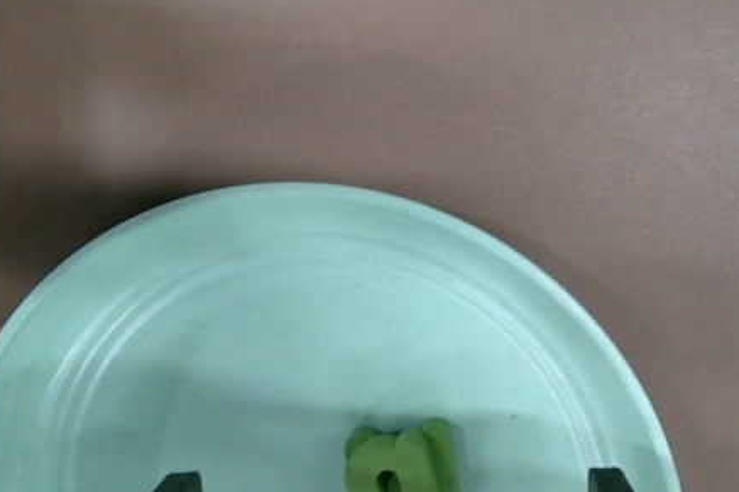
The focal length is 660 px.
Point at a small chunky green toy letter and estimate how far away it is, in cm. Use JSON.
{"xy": [396, 470], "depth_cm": 17.4}
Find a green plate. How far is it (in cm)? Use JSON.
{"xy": [251, 323], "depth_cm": 18.6}
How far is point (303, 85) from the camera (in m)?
0.185
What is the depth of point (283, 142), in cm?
18.7
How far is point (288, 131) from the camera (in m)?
0.187
